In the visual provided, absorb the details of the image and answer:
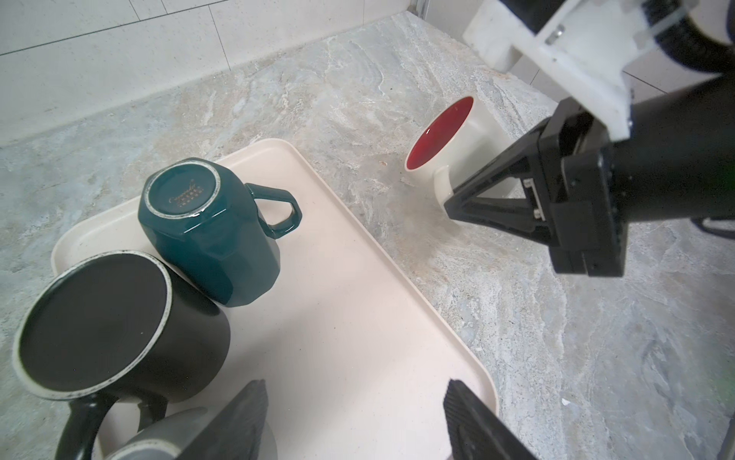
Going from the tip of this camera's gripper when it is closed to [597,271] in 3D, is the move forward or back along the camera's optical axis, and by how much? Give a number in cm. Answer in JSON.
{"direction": "forward", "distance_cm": 3.2}

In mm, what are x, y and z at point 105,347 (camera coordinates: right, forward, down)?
(-136, 138, 53)

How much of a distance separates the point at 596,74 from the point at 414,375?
21.7 cm

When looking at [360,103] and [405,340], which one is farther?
[360,103]

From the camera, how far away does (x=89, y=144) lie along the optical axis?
1.096ft

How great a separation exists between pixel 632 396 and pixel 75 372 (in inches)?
16.21

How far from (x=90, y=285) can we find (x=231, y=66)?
0.446m

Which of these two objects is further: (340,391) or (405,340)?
(405,340)

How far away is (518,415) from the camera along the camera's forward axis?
217 millimetres

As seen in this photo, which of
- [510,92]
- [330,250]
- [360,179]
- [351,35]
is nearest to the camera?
[330,250]

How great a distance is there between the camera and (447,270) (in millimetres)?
276

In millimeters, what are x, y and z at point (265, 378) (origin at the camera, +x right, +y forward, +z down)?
(-77, 217, 108)

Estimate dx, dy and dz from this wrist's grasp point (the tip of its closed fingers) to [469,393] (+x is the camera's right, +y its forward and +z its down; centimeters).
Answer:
(3.6, -1.2, -0.5)

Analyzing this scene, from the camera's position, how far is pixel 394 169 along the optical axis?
343 millimetres

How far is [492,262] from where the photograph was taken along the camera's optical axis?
0.284 m

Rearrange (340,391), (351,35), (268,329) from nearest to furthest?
(340,391)
(268,329)
(351,35)

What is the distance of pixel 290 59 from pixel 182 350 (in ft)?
1.529

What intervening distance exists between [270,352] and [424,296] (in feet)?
0.492

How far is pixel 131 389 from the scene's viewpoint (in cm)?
14.0

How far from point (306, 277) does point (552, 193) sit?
0.208 meters

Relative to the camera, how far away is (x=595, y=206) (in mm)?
113

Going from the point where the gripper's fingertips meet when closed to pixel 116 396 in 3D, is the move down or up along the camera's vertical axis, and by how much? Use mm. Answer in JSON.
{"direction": "down", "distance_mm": 28}

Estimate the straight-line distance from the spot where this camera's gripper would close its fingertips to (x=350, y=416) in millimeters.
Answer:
140

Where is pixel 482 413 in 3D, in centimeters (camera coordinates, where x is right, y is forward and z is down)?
(3.6, 7.3, 4.6)

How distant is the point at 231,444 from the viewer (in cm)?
6.6

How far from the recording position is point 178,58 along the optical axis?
404mm

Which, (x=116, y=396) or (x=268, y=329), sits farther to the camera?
(x=268, y=329)
